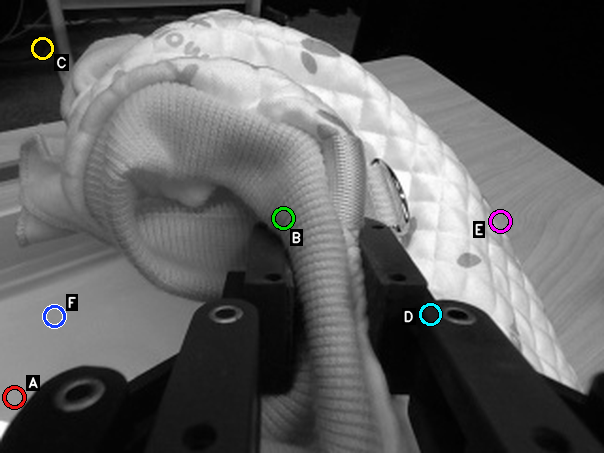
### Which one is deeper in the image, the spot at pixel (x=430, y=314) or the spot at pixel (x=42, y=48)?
The spot at pixel (x=42, y=48)

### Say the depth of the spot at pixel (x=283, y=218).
87 millimetres

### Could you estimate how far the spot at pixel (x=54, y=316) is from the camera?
263 millimetres

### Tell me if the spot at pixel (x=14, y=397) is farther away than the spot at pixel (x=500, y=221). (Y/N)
N

